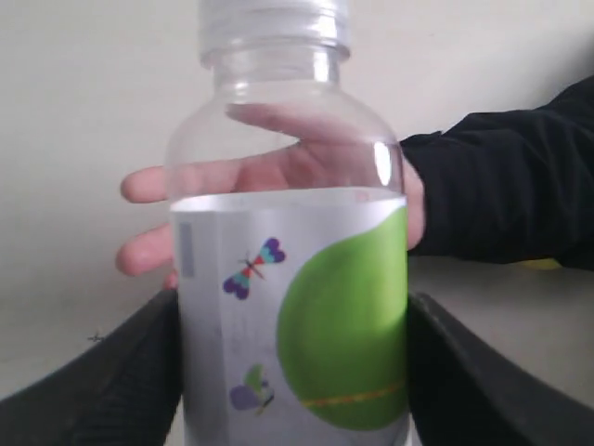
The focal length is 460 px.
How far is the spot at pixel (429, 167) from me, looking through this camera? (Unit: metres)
about 0.299 m
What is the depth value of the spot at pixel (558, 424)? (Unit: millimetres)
about 65 mm
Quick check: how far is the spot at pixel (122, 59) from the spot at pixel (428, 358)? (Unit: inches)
about 13.7 in
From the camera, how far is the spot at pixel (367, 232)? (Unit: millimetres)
about 99 mm
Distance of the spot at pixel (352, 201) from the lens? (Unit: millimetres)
about 99 mm
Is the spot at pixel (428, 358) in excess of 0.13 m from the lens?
no
